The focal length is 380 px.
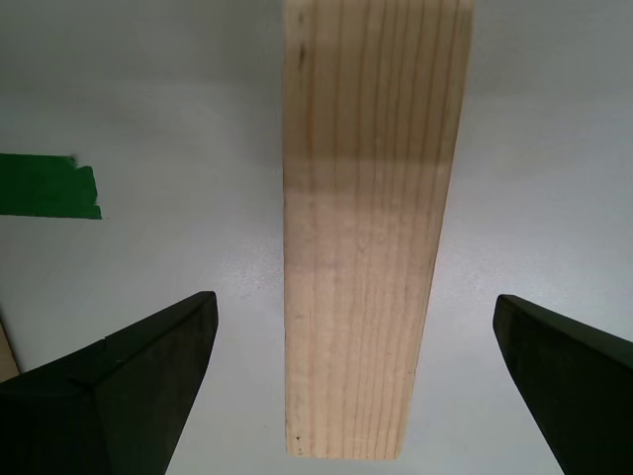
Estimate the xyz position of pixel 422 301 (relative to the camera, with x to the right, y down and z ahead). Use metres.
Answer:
(0.026, 0.016, 0.103)

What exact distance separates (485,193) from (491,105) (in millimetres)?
32

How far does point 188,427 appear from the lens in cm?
21.4

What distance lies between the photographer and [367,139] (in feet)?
0.279

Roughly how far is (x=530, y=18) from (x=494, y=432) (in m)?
0.191

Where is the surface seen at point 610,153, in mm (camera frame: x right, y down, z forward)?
(105, -31, 141)

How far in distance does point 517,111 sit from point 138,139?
14.0 cm

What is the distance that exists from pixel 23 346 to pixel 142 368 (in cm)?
17.5

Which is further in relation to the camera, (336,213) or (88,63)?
(88,63)

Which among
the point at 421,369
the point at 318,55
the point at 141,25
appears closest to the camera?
the point at 318,55

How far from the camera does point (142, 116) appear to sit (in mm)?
144

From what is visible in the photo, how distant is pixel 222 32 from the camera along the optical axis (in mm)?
131

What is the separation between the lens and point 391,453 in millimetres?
126

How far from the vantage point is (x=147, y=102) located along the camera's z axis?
142 millimetres

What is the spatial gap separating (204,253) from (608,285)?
172 millimetres

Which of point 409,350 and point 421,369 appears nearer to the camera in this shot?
point 409,350

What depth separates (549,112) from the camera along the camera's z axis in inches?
5.35

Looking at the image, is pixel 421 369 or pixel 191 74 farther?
pixel 421 369

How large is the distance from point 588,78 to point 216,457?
9.98 inches

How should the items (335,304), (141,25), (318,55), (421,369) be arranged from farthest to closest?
(421,369) > (141,25) > (335,304) > (318,55)

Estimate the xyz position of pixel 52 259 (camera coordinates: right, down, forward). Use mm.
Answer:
(-121, 9, 173)

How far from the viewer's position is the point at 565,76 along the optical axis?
131 millimetres

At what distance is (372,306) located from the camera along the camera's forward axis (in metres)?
0.104
